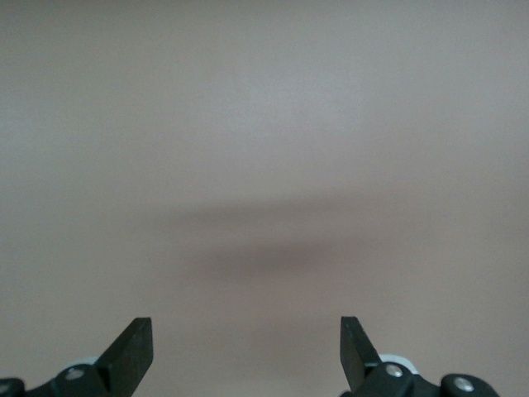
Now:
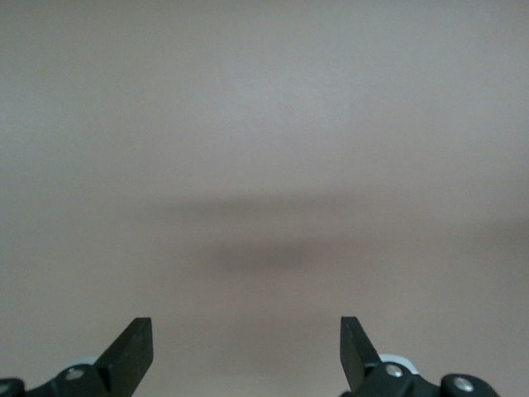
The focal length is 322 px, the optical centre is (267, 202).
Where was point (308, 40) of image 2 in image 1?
[320, 46]
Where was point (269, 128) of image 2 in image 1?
[285, 133]
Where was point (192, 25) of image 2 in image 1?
[206, 36]
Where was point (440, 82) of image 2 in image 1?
[452, 80]
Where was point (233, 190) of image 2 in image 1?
[251, 195]
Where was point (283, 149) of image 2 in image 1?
[299, 153]
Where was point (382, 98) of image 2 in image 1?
[394, 98]
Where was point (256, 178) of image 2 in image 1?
[274, 182]
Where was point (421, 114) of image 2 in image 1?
[433, 113]
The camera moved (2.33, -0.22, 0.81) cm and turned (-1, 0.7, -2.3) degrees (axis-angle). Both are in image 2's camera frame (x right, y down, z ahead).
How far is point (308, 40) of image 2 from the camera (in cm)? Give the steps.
Match in image 1: (320, 46)
Lens distortion: small
Without the rotation = (320, 46) rotated by (1, -0.7, 2.3) degrees = (323, 42)
Parallax in x = 323 - 308 = 15 px
Pixels from centre = 323 - 267 = 56 px
Depth = (focal length * move right - pixels from centre * move ahead) / parallax = (322 * 2.33 - 56 * 0.81) / 15 = (750.26 - 45.36) / 15 = 704.9 / 15 = 47.0 cm
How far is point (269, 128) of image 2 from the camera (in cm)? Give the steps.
Match in image 1: (285, 133)
Lens distortion: small
Without the rotation = (285, 133) rotated by (1, -0.7, 2.3) degrees = (284, 128)
Parallax in x = 284 - 269 = 15 px
Pixels from centre = 284 - 267 = 17 px
Depth = (focal length * move right - pixels from centre * move ahead) / parallax = (322 * 2.33 - 17 * 0.81) / 15 = (750.26 - 13.77) / 15 = 736.49 / 15 = 49.1 cm
